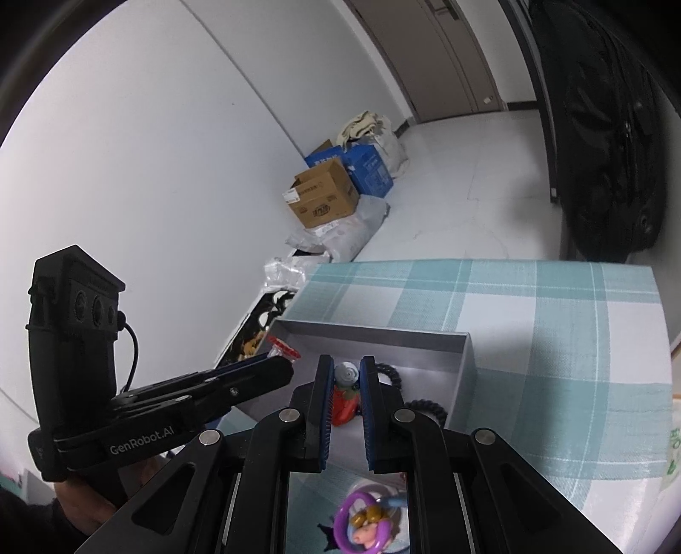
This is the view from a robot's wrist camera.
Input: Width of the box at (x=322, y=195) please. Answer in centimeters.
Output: 29.4 cm, roughly.
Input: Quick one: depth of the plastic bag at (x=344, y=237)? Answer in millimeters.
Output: Close to 1060 mm.
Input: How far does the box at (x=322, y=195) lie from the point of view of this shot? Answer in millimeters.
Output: I'd say 1059 mm.
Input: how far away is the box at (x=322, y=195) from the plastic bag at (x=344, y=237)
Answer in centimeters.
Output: It comes to 20.9 cm.
